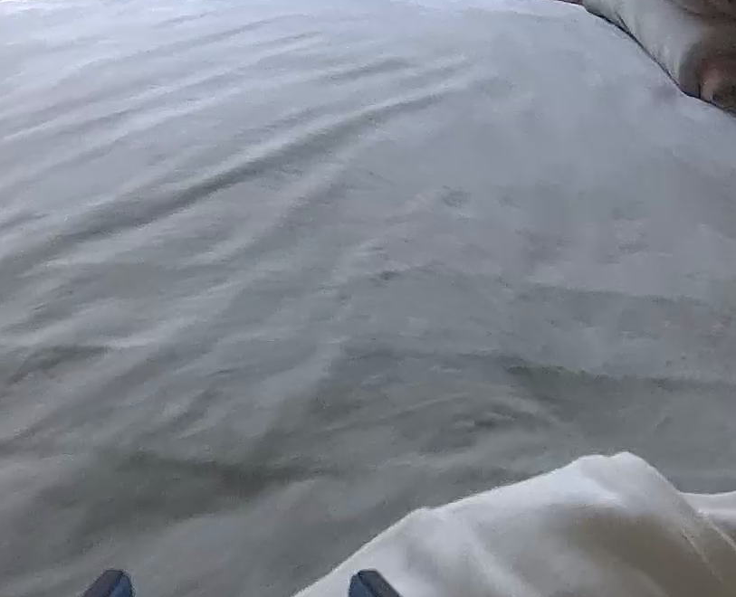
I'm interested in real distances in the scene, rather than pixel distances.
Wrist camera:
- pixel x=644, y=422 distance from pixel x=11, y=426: 23 centimetres
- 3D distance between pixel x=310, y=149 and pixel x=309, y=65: 21 centimetres
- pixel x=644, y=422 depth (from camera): 24 centimetres
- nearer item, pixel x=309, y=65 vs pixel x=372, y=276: pixel x=372, y=276
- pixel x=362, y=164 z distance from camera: 41 centimetres
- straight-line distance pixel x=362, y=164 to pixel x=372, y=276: 13 centimetres
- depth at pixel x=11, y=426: 21 centimetres
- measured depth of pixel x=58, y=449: 20 centimetres
